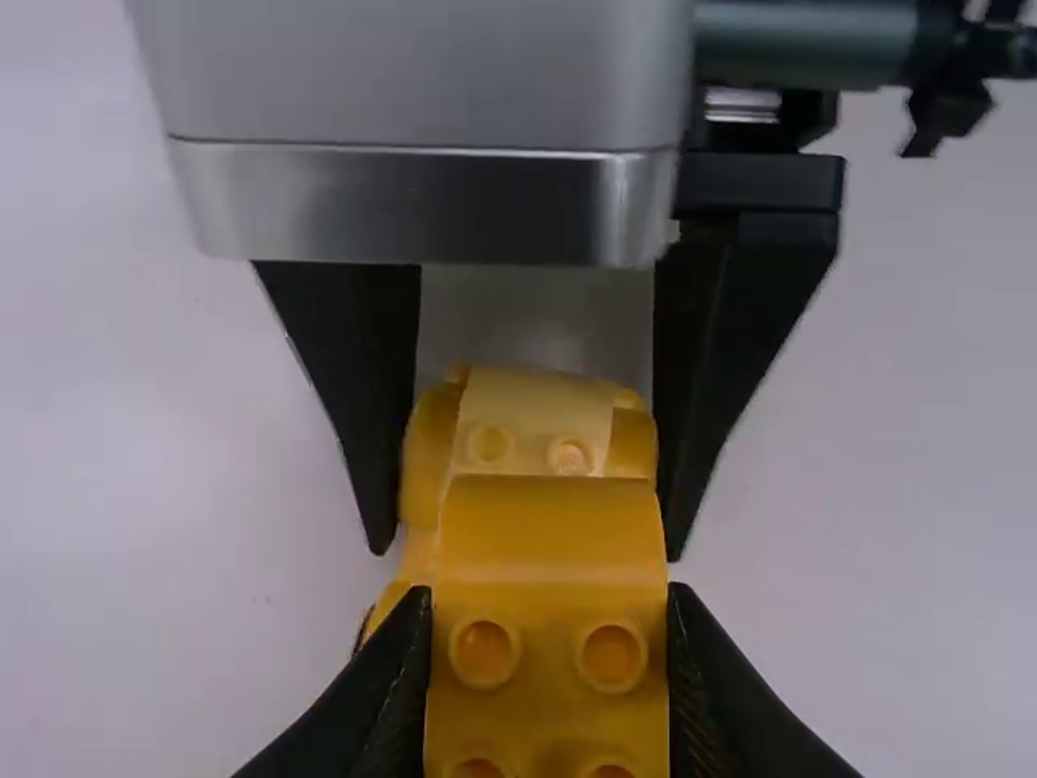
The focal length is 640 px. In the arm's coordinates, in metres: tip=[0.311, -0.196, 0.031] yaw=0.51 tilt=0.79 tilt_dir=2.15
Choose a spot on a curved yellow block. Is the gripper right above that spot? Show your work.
Curved yellow block: pixel (553, 535)
Spot straight below the gripper: (535, 624)
Error right in the image: about 0.003 m
Error up in the image: about 0.012 m
Image right, in the arm's axes = (cos(yaw), sin(yaw)) = (cos(0.51), sin(0.51)) = (0.873, 0.488)
Image up, in the arm's axes = (-sin(yaw), cos(yaw)) = (-0.488, 0.873)
Move = error right * image right + error up * image up = 0.003 * (0.873, 0.488) + 0.012 * (-0.488, 0.873) = (-0.003, 0.012) m
New position = tip + move = (0.311, -0.196) + (-0.003, 0.012) = (0.308, -0.184) m
Length of the move = sqrt((-0.003)^2 + 0.012^2) = 0.012 m
Lined up (within 0.02 m)? 0.012 < 0.02, so yes
